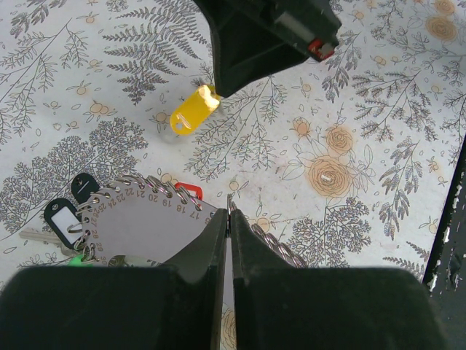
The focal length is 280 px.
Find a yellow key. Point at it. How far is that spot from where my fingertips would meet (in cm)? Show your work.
Where the fingertips would meet: pixel (227, 214), depth: about 14.9 cm
Yellow key: pixel (202, 102), depth: about 22.6 cm
Ahead = object depth - fingertip depth = 22.6 - 14.9 = 7.7 cm
Right of the fingertips: about -2.2 cm
Down from the fingertips: about -7.9 cm
Straight-line distance = sqrt(ahead^2 + right^2 + down^2) = sqrt(7.7^2 + (-2.2)^2 + (-7.9)^2) = 11.2 cm
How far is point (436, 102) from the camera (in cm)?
30.1
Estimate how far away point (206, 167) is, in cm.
24.9
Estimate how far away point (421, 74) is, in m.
0.313
